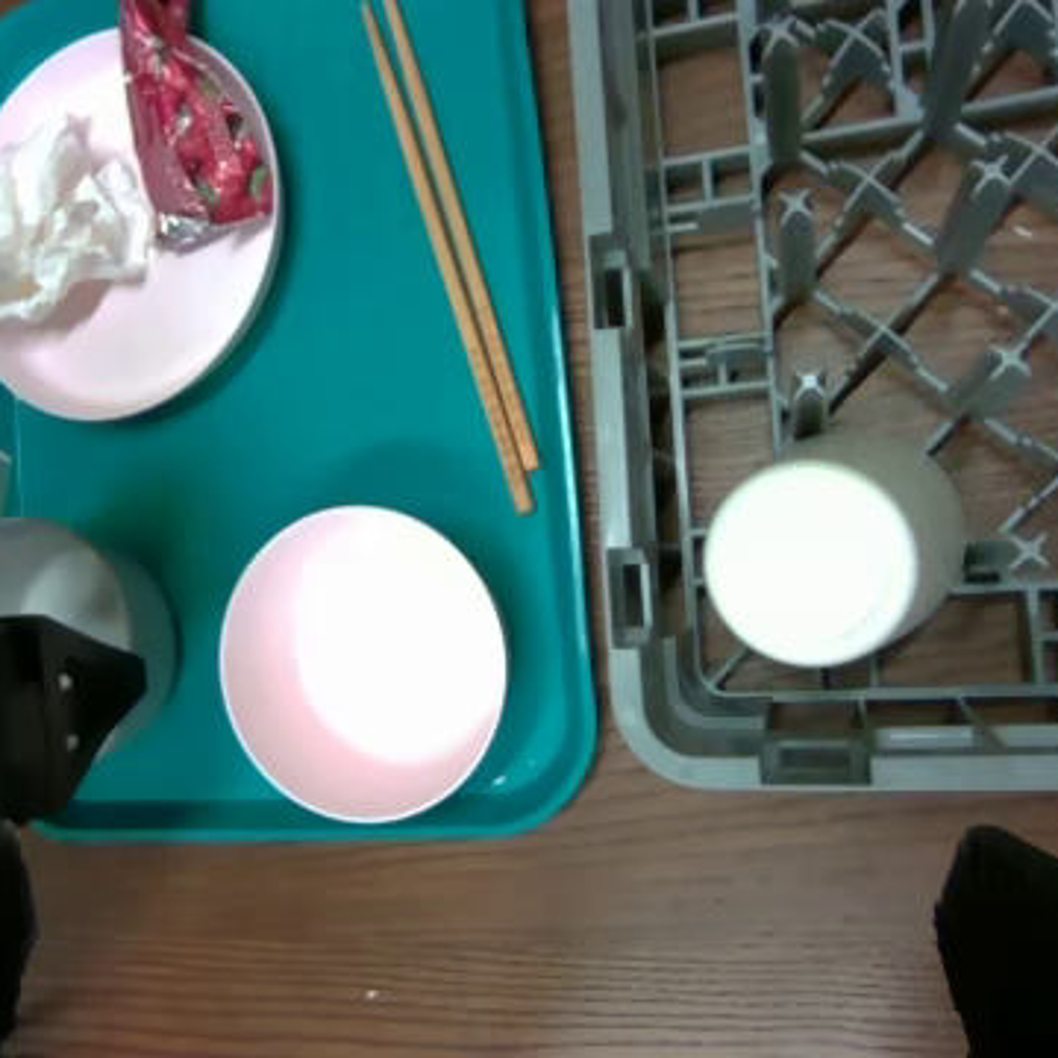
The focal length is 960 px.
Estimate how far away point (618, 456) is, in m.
0.281
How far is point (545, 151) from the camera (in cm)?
39.4
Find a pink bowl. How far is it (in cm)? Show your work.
Pixel: (362, 633)
Edges: (364, 509), (364, 821)
Size in the image = 821 - 509 = 312 px
Actual size ≈ 12.0 cm
Depth = focal length · actual size / size in the image = 960 · 12.0 / 312 = 36.9 cm
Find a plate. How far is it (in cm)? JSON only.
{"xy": [133, 339], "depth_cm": 45.6}
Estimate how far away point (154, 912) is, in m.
0.448
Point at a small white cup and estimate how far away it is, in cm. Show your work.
Pixel: (839, 527)
Edges: (778, 463), (895, 639)
Size in the image = √((895 - 778)² + (639 - 463)²) = 211 px
Actual size ≈ 5.5 cm
Depth = focal length · actual size / size in the image = 960 · 5.5 / 211 = 25.0 cm
